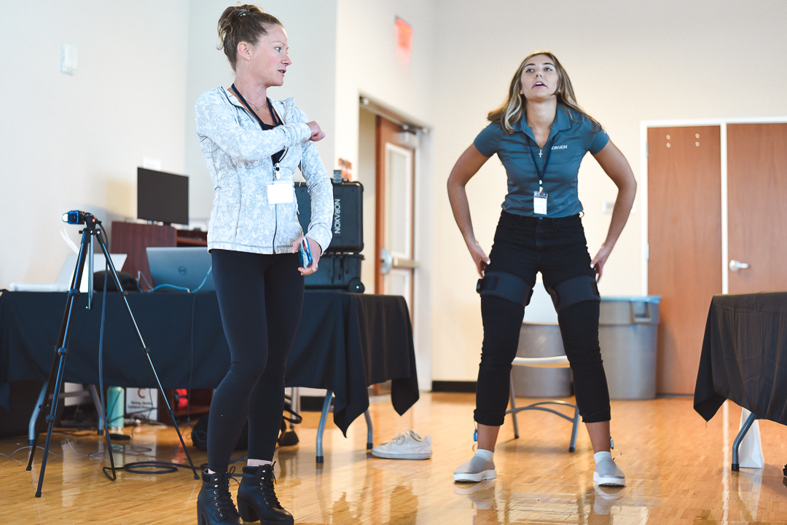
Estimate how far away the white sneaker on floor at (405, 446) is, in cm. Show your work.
Opposite edges: (371, 450), (432, 449)
Physical size ≈ 24.9 cm
Size in pixels = √((432 - 371)² + (450 - 449)²) = 61 px
Focal length ≈ 770 px
Depth = focal length × physical size / size in pixels = 770 × 24.9 / 61 = 314.3 cm
